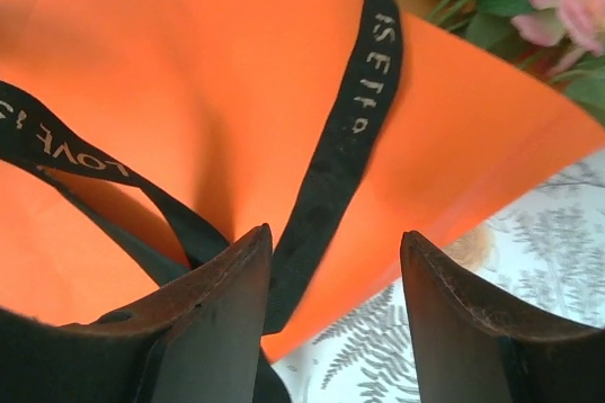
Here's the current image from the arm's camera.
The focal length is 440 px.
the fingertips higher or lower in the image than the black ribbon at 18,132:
lower
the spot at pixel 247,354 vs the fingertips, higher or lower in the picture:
lower
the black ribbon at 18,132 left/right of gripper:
left
